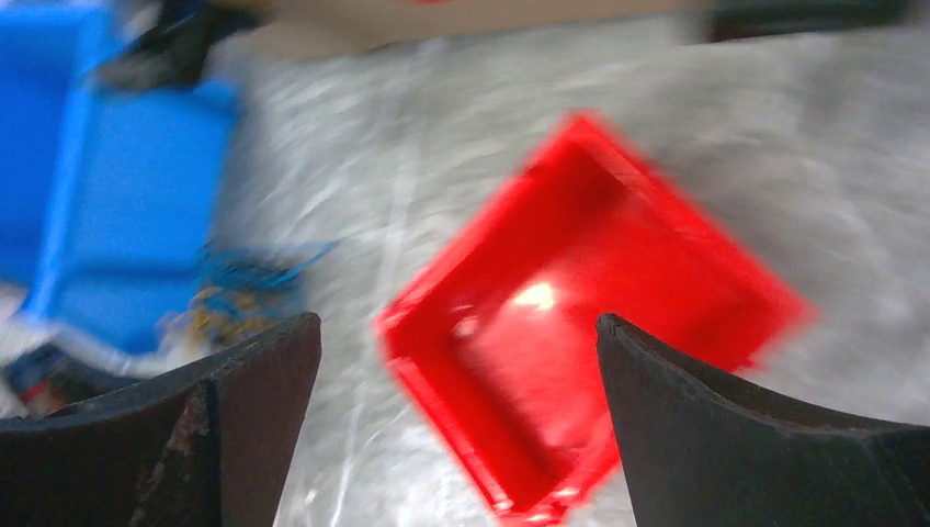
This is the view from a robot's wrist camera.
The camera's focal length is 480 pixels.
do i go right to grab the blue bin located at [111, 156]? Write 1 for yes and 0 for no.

0

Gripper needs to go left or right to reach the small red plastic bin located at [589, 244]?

Right

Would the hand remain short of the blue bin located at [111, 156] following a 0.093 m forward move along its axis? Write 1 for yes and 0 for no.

1

